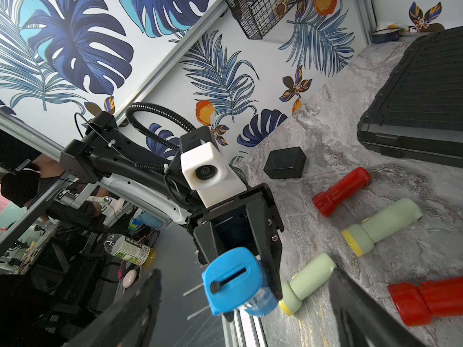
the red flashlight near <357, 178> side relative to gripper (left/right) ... Right.
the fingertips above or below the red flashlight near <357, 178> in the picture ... Below.
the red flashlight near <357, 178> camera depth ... 399 mm.
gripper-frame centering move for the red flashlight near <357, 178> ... Right: 227 mm and down: 106 mm.
